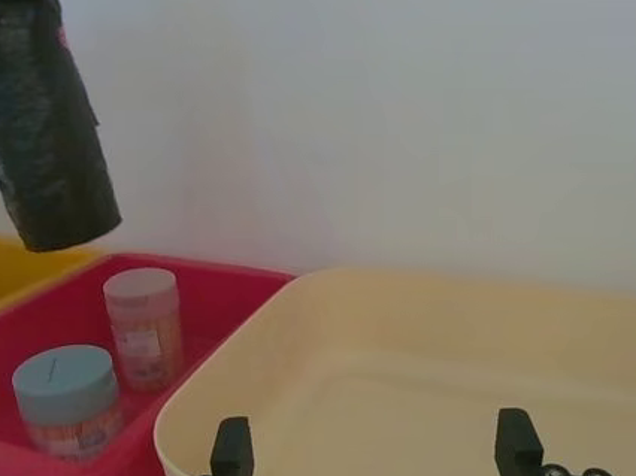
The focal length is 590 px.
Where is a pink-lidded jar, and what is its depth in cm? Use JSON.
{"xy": [141, 294], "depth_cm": 40.4}
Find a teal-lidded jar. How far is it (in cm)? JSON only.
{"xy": [67, 387], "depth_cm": 30.1}
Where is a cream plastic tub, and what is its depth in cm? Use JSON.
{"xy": [372, 376], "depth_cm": 46.4}
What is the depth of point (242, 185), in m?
0.49
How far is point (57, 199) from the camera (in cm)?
27.3
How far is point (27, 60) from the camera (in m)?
0.25
